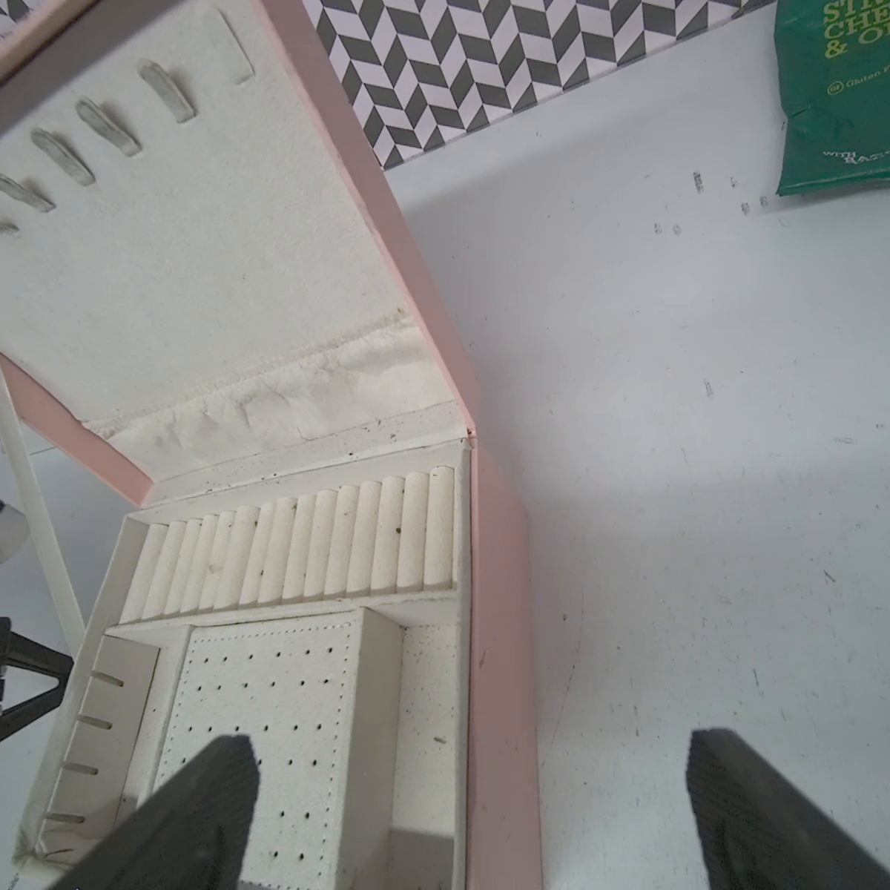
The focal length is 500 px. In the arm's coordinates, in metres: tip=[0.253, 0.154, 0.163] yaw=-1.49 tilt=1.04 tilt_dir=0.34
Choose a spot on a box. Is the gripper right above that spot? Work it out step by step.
Box: pixel (129, 214)
Spot straight below the gripper: (586, 759)
Gap right in the picture: about -0.121 m
Gap up in the picture: about 0.173 m
Picture right, in the arm's axes = (cos(yaw), sin(yaw)) = (cos(-1.49), sin(-1.49)) = (0.081, -0.997)
Picture up, in the arm's axes = (-sin(yaw), cos(yaw)) = (0.997, 0.081)
Move = gap right * picture right + gap up * picture up = -0.121 * (0.081, -0.997) + 0.173 * (0.997, 0.081) = (0.163, 0.135) m
New position = tip + move = (0.253, 0.154) + (0.163, 0.135) = (0.416, 0.289) m
Distance to move = sqrt(0.163^2 + 0.135^2) = 0.212 m
Lined up (within 0.02 m)? 0.212 >= 0.02, so no
